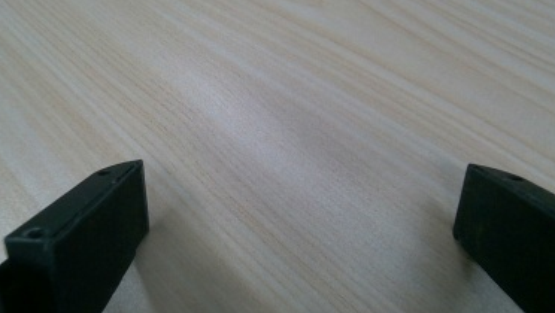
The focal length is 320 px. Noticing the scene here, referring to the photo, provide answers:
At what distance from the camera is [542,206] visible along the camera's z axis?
6.2 centimetres

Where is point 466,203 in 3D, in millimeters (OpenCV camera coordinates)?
(47, 12, 83)

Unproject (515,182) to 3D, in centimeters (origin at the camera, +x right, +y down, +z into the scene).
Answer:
(5.2, 0.6, 7.2)

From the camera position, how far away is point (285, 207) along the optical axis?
0.102 m

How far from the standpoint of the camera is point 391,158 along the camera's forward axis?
0.363ft

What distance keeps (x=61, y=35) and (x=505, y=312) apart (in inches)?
7.23

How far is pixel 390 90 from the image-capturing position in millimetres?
123

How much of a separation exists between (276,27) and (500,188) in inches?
3.97

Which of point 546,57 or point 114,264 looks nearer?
point 114,264

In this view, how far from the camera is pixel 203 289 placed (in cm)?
9.1

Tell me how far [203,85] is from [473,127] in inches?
3.90

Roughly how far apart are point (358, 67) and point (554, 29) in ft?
0.288

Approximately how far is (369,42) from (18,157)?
0.137 meters

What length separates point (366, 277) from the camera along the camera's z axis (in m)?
0.094

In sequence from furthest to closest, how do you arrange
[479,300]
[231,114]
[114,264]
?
[231,114]
[479,300]
[114,264]

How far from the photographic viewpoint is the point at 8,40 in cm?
12.9

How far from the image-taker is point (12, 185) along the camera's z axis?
0.102 meters

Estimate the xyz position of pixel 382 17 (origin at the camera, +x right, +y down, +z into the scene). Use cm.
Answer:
(4.5, -6.0, 13.9)

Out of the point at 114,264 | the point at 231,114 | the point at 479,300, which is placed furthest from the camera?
the point at 231,114

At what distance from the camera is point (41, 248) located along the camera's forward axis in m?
0.049

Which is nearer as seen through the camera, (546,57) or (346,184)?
(346,184)

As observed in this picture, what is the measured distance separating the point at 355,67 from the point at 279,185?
58mm
